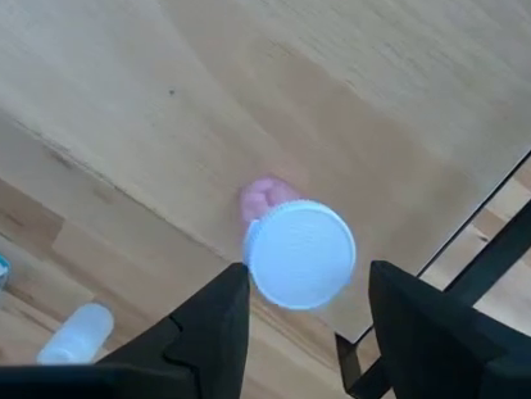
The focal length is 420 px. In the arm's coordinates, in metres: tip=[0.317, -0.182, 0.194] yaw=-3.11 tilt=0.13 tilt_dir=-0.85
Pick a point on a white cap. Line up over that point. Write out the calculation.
White cap: at (300, 246)
Where the gripper would land: (317, 278)
Offset right in the image ≈ -0.004 m
Offset up in the image ≈ 0.011 m
Image right, in the arm's axes = (cos(yaw), sin(yaw)) = (cos(-3.11), sin(-3.11)) = (-1.000, -0.032)
Image up, in the arm's axes = (-sin(yaw), cos(yaw)) = (0.032, -1.000)
Move = offset right × image right + offset up × image up = -0.004 × (-1.000, -0.032) + 0.011 × (0.032, -1.000) = (0.004, -0.011) m
New position = tip + move = (0.317, -0.182) + (0.004, -0.011) = (0.321, -0.193) m
Distance to move = √(0.004² + (-0.011)²) = 0.012 m
Lined up before moving (within 0.02 m)? 0.012 < 0.02, so yes
